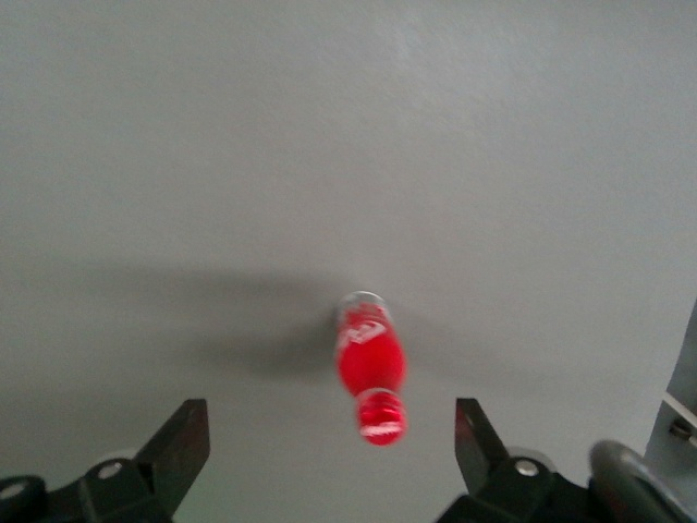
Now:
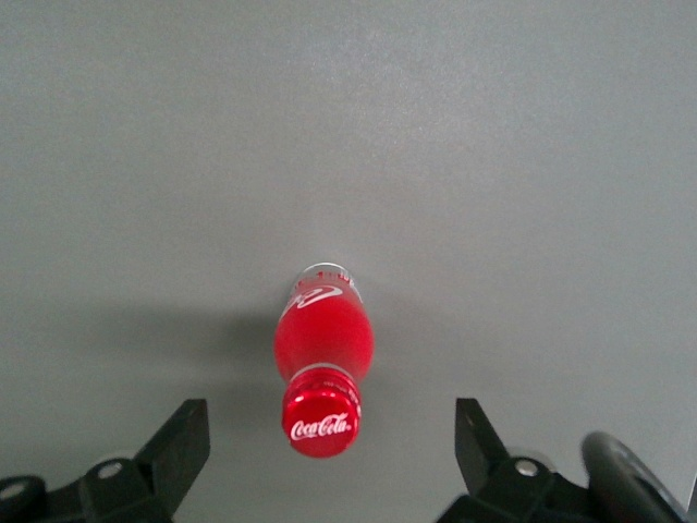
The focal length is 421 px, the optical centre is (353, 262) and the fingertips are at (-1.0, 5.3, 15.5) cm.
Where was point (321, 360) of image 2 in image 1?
[378, 385]
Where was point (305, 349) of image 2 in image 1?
[365, 376]
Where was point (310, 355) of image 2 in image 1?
[370, 381]
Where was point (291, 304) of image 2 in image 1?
[349, 337]
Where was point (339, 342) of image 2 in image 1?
[388, 371]
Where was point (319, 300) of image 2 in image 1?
[372, 338]
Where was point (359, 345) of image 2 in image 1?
[400, 371]
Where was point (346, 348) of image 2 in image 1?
[392, 375]
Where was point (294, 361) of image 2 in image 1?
[358, 383]
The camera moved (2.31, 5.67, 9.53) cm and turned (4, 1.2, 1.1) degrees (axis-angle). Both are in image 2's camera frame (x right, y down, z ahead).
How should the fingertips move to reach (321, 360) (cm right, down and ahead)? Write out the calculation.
Same point in image 1: (378, 385)
Lens distortion: small
Without the rotation = (378, 385) rotated by (-4, -1.2, -1.1) degrees = (372, 417)
Disparity in y = 417 − 360 = 57 px
Pixels from centre = 417 − 262 = 155 px
Depth = (focal length × move down − pixels from centre × move ahead) ÷ disparity = (421 × 5.67 − 155 × 9.53) ÷ 57 = (2387.07 − 1477.15) ÷ 57 = 909.92 ÷ 57 = 16.0 cm
Right of the camera = (x − centre x) × depth ÷ focal length = (321 − 353) × 16.0 ÷ 421 = -1.2 cm
Down from the camera = (y − centre y) × depth ÷ focal length = (360 − 262) × 16.0 ÷ 421 = 3.7 cm
Offset = (right, down, depth) − fingertips = (-1.2, 3.7, 16.0) − (-1.0, 5.3, 15.5) = (-0.2, -1.6, 0.5) cm
Between the fingers? maybe
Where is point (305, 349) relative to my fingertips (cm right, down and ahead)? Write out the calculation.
Same point in image 1: (365, 376)
Lens distortion: small
Without the rotation = (365, 376) rotated by (-4, -1.2, -1.1) degrees = (359, 408)
Disparity in y = 408 − 349 = 59 px
Pixels from centre = 408 − 262 = 146 px
Depth = (focal length × move down − pixels from centre × move ahead) ÷ disparity = (421 × 5.67 − 146 × 9.53) ÷ 59 = (2387.07 − 1391.38) ÷ 59 = 995.69 ÷ 59 = 16.9 cm
Right of the camera = (x − centre x) × depth ÷ focal length = (305 − 353) × 16.9 ÷ 421 = -1.9 cm
Down from the camera = (y − centre y) × depth ÷ focal length = (349 − 262) × 16.9 ÷ 421 = 3.5 cm
Offset = (right, down, depth) − fingertips = (-1.9, 3.5, 16.9) − (-1.0, 5.3, 15.5) = (-0.9, -1.8, 1.4) cm
Between the fingers? no
